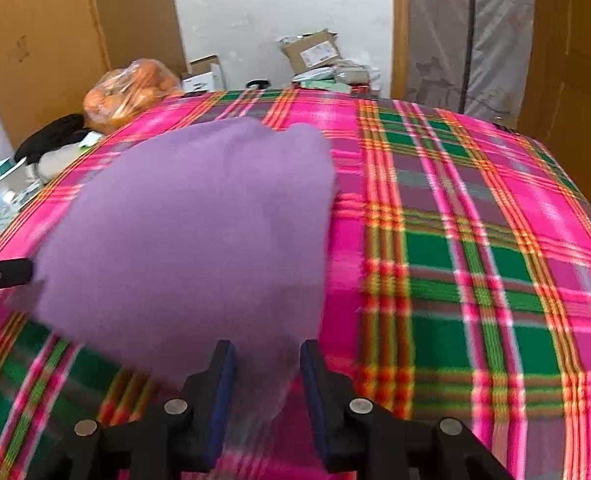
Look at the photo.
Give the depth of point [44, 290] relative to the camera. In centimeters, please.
~14.1 cm
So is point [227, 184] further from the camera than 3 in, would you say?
yes
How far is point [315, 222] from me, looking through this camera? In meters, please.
~0.171 m
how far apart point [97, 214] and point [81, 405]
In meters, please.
~0.128 m
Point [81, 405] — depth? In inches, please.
~4.7 in
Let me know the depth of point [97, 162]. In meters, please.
~0.347 m
